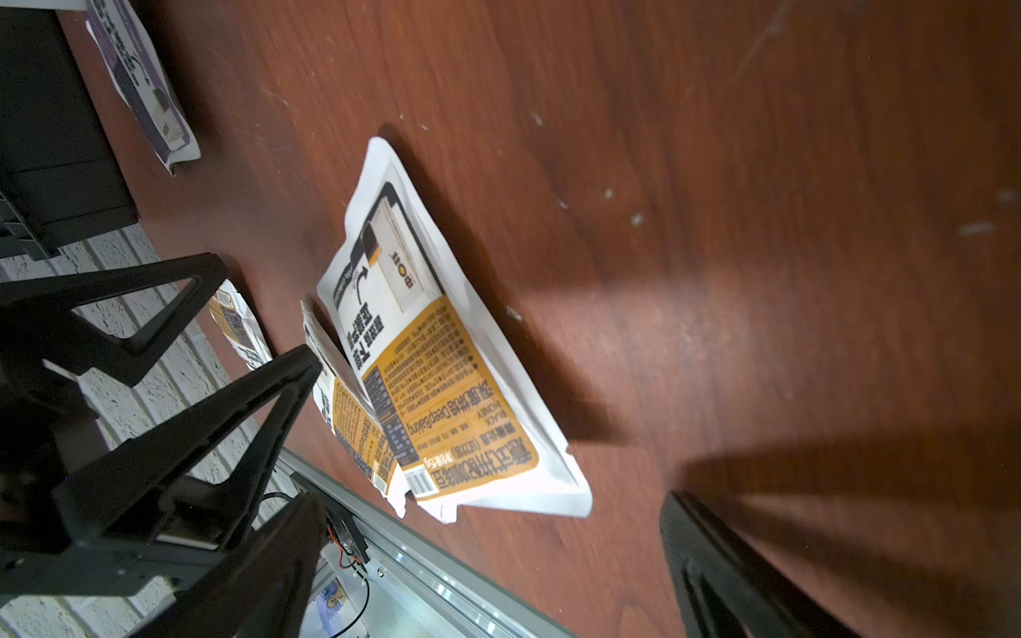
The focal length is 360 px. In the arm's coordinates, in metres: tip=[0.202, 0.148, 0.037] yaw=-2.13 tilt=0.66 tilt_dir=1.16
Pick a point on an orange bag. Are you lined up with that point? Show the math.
Orange bag: pixel (436, 359)
Where the gripper would land if it went straight down: (549, 445)
Offset right in the picture ≈ -0.045 m
Offset up in the picture ≈ 0.013 m
Picture right, in the arm's axes = (cos(yaw), sin(yaw)) = (cos(-2.13), sin(-2.13)) = (-0.531, -0.848)
Picture up, in the arm's axes = (-sin(yaw), cos(yaw)) = (0.848, -0.531)
Move = offset right × picture right + offset up × picture up = -0.045 × (-0.531, -0.848) + 0.013 × (0.848, -0.531) = (0.035, 0.031) m
Goal = tip + move = (0.202, 0.148) + (0.035, 0.031) = (0.237, 0.179) m
Distance to move = √(0.035² + 0.031²) = 0.047 m
Lined up (within 0.02 m)? 0.047 ≥ 0.02, so no
